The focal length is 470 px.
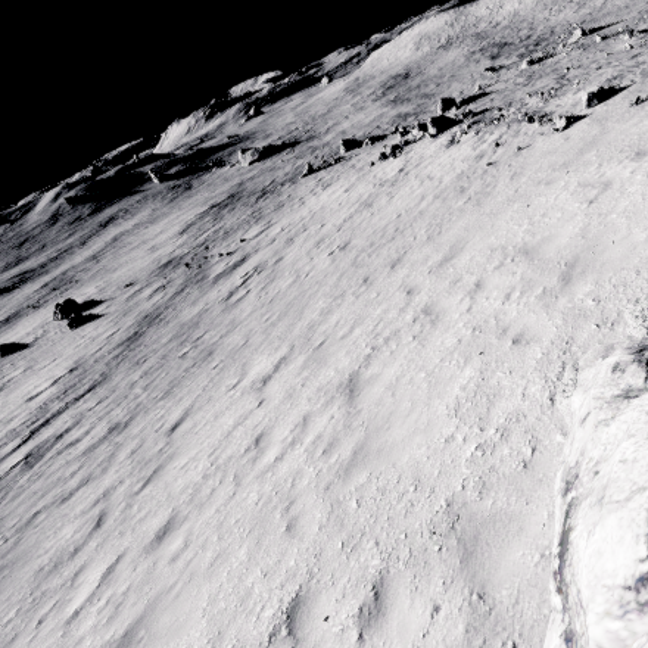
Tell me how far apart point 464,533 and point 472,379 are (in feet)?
8.10

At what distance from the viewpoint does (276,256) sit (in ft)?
72.4

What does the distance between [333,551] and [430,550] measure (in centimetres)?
140

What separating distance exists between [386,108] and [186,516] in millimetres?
65430

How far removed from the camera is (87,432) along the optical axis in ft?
50.7

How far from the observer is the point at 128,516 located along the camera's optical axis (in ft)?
32.9

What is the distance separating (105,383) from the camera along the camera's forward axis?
18.7 metres

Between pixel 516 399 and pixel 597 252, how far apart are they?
306 cm

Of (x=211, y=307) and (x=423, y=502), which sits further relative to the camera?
(x=211, y=307)

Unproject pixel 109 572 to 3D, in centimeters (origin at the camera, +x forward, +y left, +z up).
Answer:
(873, 375, -437)

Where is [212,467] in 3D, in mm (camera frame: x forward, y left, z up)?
(9593, 2167, -2827)

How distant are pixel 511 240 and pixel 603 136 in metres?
4.49

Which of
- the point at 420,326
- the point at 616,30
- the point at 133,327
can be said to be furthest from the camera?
the point at 616,30

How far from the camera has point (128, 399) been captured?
16019 millimetres

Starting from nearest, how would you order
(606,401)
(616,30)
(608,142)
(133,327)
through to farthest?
(606,401)
(608,142)
(133,327)
(616,30)

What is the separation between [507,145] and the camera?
54.3 ft

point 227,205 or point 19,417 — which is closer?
point 19,417

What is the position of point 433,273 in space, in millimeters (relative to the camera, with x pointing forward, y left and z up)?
(10663, -2551, 1187)

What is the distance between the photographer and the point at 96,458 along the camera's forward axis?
13433 millimetres

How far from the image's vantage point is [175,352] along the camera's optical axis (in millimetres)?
17644

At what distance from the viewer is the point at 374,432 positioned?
23.7 ft

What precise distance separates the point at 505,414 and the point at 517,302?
2474mm

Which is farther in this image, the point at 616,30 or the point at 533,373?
the point at 616,30
